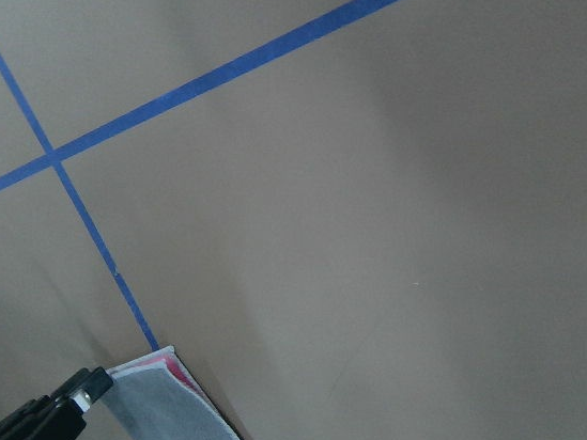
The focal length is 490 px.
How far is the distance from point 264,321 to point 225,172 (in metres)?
0.118

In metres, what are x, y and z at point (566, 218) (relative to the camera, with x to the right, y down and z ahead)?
(0.145, -0.001, 0.261)

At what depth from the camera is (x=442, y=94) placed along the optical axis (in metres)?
0.261

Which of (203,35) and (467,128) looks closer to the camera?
(467,128)

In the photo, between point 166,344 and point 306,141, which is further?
point 166,344

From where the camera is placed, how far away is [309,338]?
362 mm

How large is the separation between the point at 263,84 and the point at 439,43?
10.4cm

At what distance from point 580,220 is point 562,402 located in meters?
0.123

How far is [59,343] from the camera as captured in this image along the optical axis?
485 millimetres

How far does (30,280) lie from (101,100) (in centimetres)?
21.2

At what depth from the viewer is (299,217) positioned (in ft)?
1.064

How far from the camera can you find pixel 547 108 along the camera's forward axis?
0.244 m

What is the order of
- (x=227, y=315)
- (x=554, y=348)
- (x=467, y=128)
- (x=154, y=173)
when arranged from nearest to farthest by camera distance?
(x=467, y=128), (x=554, y=348), (x=154, y=173), (x=227, y=315)

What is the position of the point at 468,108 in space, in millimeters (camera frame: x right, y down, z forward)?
(92, -59, 258)

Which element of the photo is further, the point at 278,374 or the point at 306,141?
the point at 278,374

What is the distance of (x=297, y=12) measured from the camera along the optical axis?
0.894 feet

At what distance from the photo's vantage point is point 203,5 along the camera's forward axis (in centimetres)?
29.2

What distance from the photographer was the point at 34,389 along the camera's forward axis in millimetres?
537

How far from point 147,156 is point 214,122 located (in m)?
0.065

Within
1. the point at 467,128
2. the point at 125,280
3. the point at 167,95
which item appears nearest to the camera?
the point at 467,128

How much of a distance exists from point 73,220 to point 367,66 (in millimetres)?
275

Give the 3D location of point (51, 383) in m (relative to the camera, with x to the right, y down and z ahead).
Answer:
(-0.254, 0.173, 0.520)

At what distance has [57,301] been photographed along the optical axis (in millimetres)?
460
